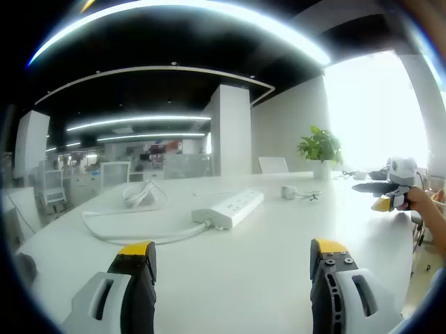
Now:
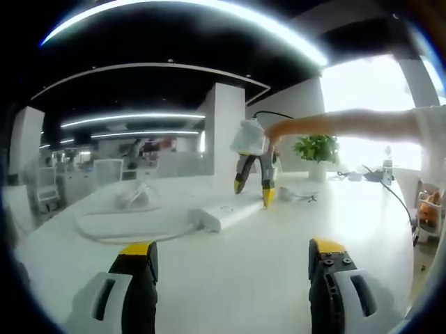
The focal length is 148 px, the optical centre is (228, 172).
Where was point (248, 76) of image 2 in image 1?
[252, 77]
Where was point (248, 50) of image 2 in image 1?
[251, 51]
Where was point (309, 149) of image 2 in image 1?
[312, 149]
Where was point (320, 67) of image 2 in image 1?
[322, 66]
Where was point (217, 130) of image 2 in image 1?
[222, 131]
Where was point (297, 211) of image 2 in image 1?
[297, 209]
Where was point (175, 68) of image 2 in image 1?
[179, 71]
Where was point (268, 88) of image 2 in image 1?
[272, 88]
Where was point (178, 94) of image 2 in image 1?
[183, 97]
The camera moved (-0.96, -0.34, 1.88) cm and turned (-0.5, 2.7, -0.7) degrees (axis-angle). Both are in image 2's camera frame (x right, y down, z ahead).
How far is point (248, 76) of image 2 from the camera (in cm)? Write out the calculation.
Match in image 1: (252, 77)
Lens distortion: too large to triangulate
Depth by eye ≈ 272.0 cm
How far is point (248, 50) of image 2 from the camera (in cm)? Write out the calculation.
Match in image 1: (251, 51)
Lens distortion: too large to triangulate
Depth by eye ≈ 188.2 cm
